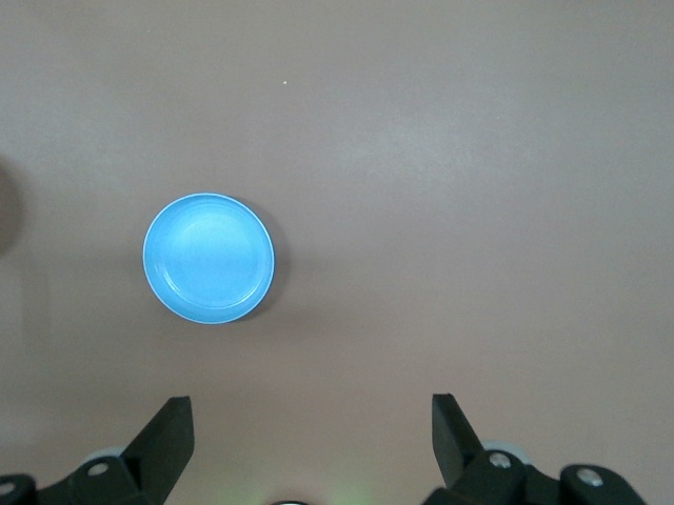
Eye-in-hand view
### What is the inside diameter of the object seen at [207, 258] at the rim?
Approx. 18.3 centimetres

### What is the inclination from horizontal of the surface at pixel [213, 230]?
Approx. 1 degree

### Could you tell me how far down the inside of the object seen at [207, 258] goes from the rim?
Approx. 1.6 centimetres

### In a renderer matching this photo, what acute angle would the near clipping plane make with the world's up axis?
Approx. 82 degrees

